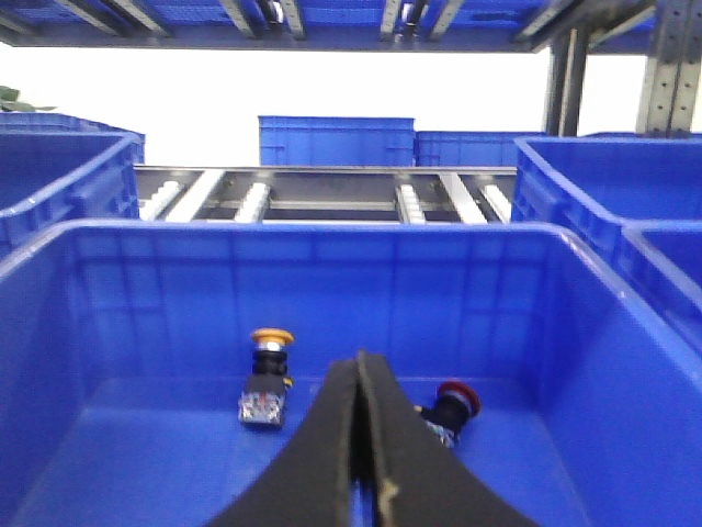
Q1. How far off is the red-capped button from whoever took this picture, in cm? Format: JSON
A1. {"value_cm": 42.1}

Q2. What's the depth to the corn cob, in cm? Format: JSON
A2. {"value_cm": null}

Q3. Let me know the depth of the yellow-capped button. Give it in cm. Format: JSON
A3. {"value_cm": 44.2}

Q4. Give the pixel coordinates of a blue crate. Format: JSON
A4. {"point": [329, 233]}

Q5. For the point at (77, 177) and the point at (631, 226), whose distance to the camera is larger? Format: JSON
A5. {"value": "point at (77, 177)"}

